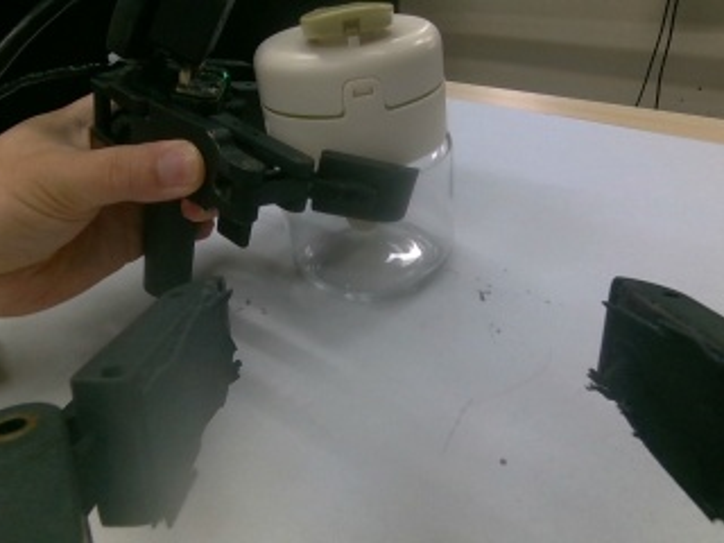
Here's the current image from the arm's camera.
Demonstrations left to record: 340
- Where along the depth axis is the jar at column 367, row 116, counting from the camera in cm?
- ~18.5cm
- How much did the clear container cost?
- Can't tell from the photo.
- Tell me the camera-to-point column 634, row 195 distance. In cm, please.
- ~28.8cm
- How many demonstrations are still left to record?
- There are 340 demonstrations left to record.
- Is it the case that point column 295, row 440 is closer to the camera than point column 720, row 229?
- yes
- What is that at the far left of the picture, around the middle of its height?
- A person's hand.
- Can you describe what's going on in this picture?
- A hand holds a black gripper-like device next to a clear container with a cream top on a white table, with two dark gripper fingers in the foreground.
